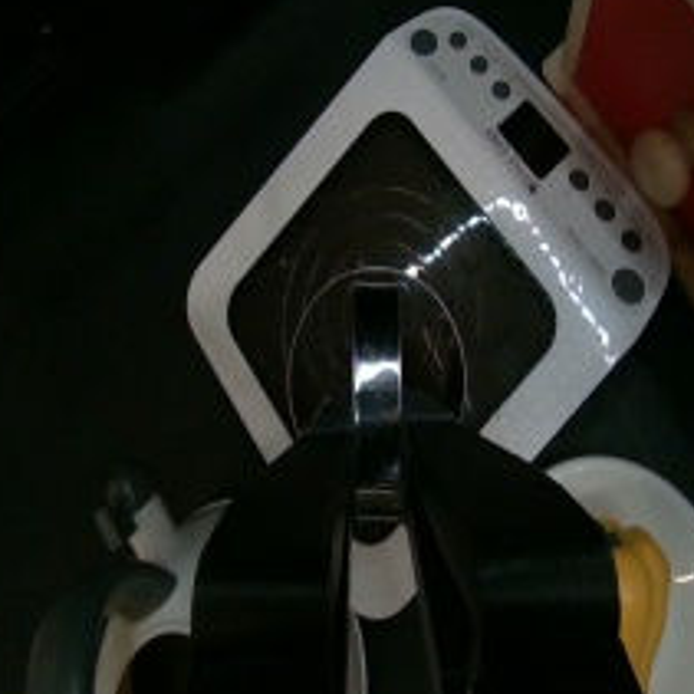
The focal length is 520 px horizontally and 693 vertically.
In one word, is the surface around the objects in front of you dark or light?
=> Dark
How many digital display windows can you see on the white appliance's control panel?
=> I can see one dark display window on the control panel.
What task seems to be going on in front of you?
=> It looks like a pretend or real cooking task, with my gripper held over the white appliance with a dark square top.
Report the depth value at the stove at column 268, row 241. Report lengths in meters.
=> The stove at column 268, row 241 sits about 0.240 m away.
What's the depth to the point at column 452, row 264? Report lengths in meters.
=> Estimated at 0.223 m.
